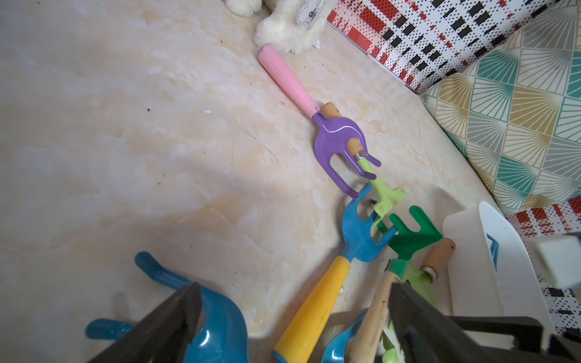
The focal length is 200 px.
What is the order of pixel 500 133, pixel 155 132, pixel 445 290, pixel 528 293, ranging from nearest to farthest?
pixel 155 132, pixel 445 290, pixel 528 293, pixel 500 133

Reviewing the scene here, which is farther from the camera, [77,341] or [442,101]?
[442,101]

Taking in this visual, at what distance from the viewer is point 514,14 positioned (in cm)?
44.6

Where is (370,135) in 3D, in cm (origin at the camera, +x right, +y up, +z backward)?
(13.4, 7.2, -35.5)

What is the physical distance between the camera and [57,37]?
0.528 ft

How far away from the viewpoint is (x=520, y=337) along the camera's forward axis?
0.568 ft

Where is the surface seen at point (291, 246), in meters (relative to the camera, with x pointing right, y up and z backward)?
(-0.002, -0.063, -0.203)

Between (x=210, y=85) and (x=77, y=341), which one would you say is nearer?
(x=77, y=341)

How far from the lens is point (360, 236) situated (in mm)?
232

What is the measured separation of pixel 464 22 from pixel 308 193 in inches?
22.21

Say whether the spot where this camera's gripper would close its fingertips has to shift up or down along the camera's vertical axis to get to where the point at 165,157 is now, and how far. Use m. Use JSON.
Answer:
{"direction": "up", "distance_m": 0.068}

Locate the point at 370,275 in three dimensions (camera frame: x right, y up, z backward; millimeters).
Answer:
(92, -108, -244)

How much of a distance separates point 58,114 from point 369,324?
0.944 ft

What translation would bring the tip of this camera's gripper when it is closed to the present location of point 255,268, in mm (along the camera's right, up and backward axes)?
(-33, -23, -83)

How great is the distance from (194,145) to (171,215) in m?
0.062

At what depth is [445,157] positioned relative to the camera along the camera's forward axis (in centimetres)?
50.4

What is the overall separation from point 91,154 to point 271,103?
7.02 inches

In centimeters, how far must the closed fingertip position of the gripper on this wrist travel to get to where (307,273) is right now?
11.4

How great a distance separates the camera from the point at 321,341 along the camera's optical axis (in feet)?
0.613

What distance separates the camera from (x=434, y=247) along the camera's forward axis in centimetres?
31.6

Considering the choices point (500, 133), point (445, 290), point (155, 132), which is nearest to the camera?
point (155, 132)

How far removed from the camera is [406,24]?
48.2cm

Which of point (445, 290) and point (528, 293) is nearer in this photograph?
point (445, 290)

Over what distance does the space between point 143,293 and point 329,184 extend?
20.4cm

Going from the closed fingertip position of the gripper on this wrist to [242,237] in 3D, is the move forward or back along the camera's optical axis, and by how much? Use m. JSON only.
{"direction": "forward", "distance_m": 0.086}

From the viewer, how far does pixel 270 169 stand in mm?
223

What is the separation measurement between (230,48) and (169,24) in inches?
2.56
